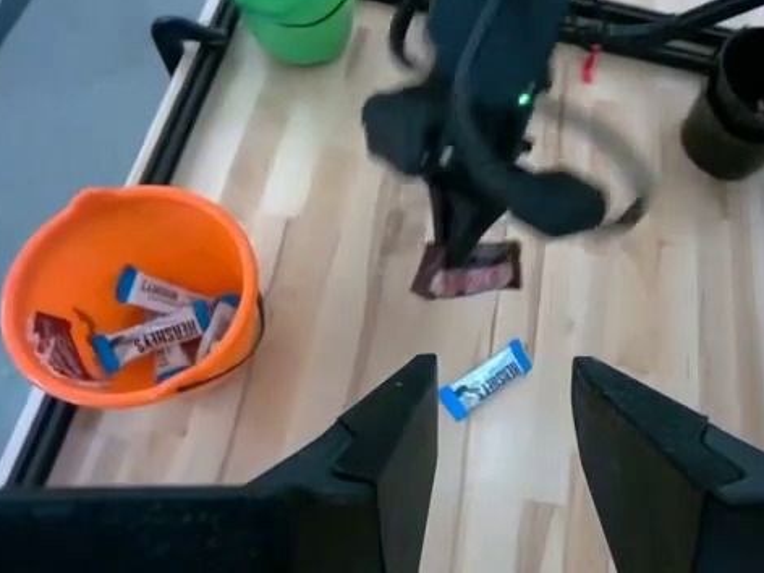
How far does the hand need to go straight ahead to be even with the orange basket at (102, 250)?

31 centimeters

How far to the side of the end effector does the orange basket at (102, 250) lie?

Left by 30 centimeters

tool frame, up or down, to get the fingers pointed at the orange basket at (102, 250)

Down

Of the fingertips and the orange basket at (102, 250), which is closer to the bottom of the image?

The fingertips

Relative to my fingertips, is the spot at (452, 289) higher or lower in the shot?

Higher

